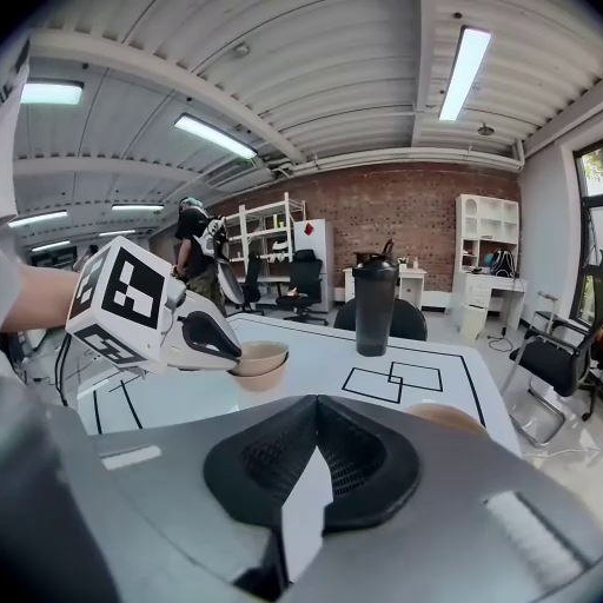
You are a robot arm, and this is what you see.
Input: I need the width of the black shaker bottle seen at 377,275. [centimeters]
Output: I'd say 7.3cm.
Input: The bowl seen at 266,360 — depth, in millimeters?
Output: The camera is 253mm from the bowl seen at 266,360.
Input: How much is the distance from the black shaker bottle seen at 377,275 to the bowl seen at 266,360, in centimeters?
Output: Around 23.7cm.
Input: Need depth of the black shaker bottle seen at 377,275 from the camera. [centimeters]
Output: The depth is 31.2cm.
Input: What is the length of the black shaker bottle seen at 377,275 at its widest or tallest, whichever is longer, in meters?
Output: Roughly 0.209m.
